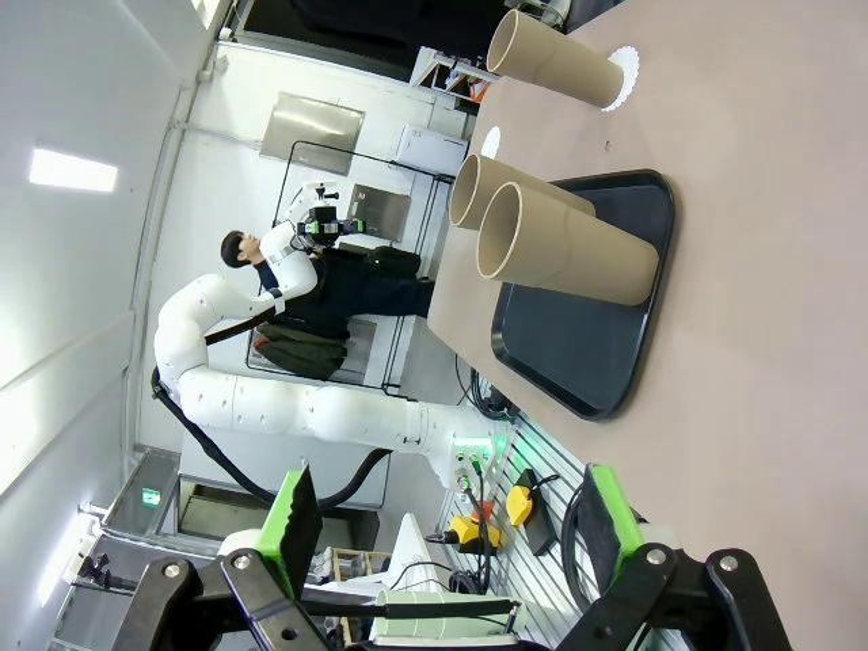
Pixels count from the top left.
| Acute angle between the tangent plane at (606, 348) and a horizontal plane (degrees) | 1 deg |
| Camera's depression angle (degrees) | 17 deg |
